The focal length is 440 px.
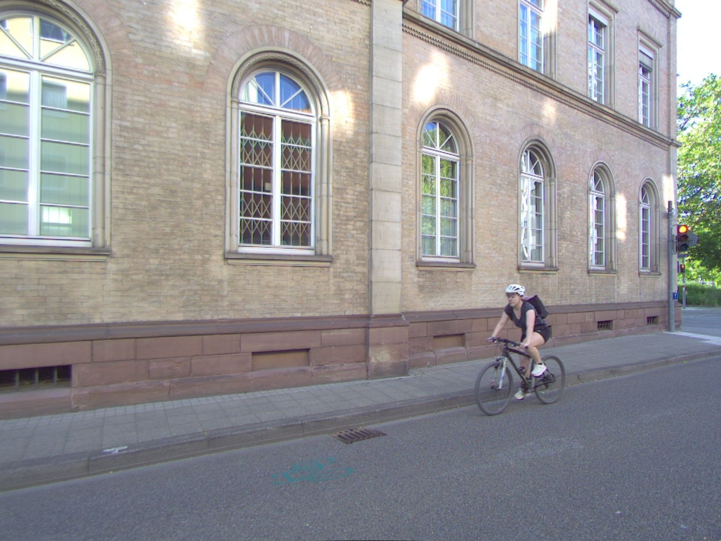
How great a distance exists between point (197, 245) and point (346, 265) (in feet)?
7.03

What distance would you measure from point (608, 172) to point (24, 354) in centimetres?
1329

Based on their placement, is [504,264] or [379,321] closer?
[379,321]

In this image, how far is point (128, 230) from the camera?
5.49 m

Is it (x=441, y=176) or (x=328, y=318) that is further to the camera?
(x=441, y=176)

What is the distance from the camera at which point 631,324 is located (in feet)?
41.6

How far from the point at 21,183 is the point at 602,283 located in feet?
40.9

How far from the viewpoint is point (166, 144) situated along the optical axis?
18.7 ft

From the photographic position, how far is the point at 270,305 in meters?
6.28

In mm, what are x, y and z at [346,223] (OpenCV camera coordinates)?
(-206, -697, 6865)

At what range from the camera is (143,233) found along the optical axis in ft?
18.2

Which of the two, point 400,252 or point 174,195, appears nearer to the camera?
point 174,195

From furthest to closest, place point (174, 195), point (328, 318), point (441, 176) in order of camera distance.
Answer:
point (441, 176) → point (328, 318) → point (174, 195)

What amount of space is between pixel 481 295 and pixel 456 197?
77.1 inches

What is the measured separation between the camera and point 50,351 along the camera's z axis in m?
5.05

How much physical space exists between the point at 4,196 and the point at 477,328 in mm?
7671

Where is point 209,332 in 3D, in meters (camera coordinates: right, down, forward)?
(-1.95, 0.78, 5.82)

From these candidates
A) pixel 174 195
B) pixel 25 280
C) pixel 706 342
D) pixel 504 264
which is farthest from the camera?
pixel 706 342

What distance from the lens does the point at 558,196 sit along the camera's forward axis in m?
10.6

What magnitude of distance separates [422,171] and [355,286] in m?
2.82

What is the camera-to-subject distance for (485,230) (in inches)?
355

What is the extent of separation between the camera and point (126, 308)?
5.49 m

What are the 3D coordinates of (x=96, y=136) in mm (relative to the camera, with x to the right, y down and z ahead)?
(-3148, -1539, 5410)
